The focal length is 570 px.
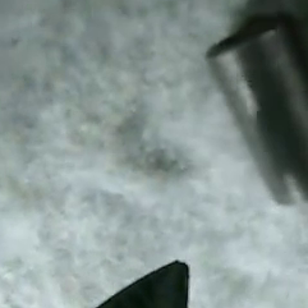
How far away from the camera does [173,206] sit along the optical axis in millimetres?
142

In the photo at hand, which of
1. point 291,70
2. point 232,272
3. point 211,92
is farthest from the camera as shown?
point 232,272

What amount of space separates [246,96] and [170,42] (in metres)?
0.025

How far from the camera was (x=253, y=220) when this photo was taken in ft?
0.445

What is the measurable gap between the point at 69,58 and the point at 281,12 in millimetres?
49

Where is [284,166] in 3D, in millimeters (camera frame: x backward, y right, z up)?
(-111, 25, -2)

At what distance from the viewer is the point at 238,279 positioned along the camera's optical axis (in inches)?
5.72

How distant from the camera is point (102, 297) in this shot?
0.164m

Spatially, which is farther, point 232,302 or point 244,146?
point 232,302

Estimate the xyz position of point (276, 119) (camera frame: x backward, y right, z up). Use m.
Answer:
(-0.107, 0.023, 0.007)

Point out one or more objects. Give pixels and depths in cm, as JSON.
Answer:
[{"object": "black sleeve", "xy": [281, 109], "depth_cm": 10.6}]

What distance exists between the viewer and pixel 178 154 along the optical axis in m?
0.135

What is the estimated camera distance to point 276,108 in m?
0.106

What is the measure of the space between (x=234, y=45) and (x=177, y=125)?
32 millimetres

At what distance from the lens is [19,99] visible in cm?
14.3

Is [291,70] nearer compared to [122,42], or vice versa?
[291,70]

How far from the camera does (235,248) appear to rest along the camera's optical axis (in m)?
0.141

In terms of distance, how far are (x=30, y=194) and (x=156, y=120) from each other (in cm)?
4.4
